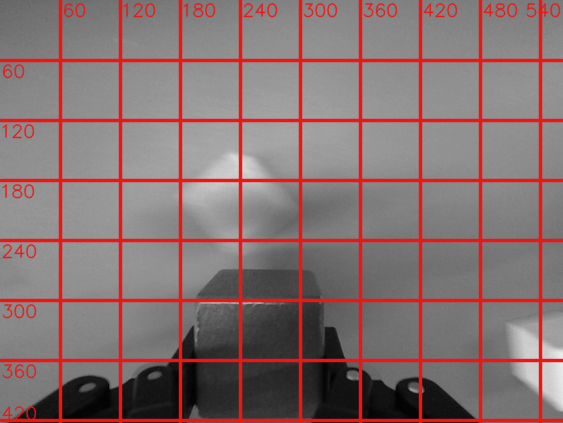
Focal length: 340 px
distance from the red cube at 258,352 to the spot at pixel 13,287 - 245 mm
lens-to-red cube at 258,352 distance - 130 mm
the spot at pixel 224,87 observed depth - 256 mm
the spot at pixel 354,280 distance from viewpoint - 280 mm
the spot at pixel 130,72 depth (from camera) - 252 mm
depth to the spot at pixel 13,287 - 266 mm
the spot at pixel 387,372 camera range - 292 mm
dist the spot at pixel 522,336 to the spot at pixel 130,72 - 384 mm
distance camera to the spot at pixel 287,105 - 260 mm
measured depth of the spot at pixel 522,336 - 291 mm
